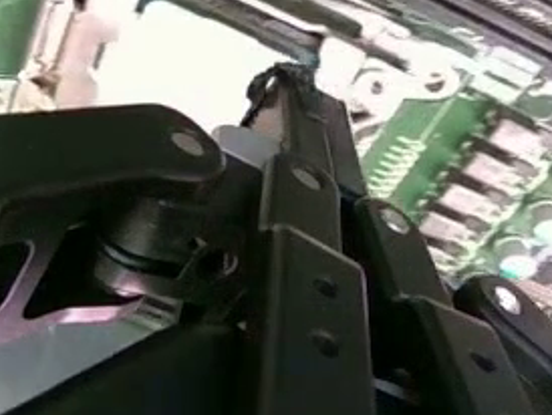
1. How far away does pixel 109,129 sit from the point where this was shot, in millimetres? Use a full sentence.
Pixel 109,129 is at a depth of 108 mm.
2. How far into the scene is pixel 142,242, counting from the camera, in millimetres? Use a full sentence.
Along the camera's viewing axis, pixel 142,242 is 109 mm out.
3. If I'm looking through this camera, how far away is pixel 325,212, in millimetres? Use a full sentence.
Judging by eye, pixel 325,212 is 117 mm from the camera.
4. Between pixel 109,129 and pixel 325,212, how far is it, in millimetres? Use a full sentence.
A straight line from pixel 325,212 to pixel 109,129 would be 33 mm long.
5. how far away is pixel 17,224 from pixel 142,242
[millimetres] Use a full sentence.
A straight line from pixel 142,242 to pixel 17,224 would be 22 mm long.
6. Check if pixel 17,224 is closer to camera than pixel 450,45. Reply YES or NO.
YES
